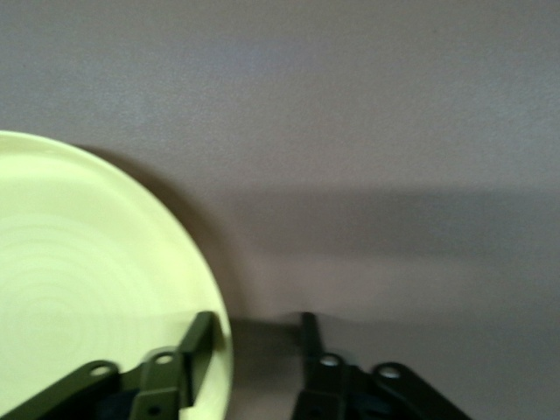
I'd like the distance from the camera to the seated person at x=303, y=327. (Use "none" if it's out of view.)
none
